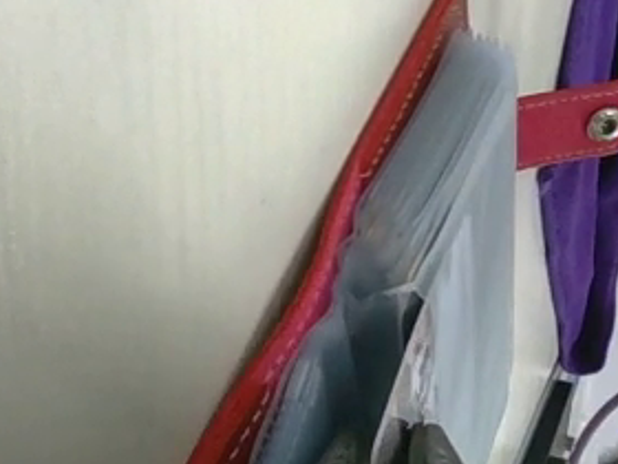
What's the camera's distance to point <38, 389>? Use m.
0.085 meters
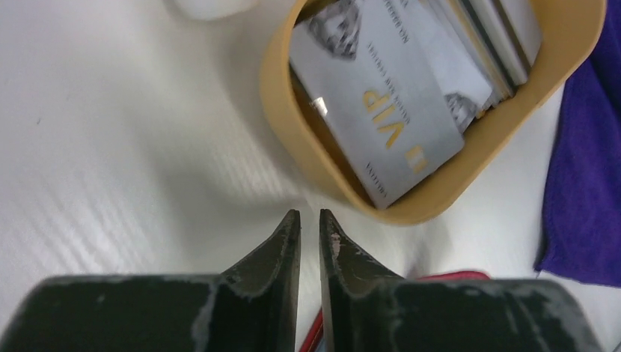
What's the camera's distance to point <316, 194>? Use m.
0.157 meters
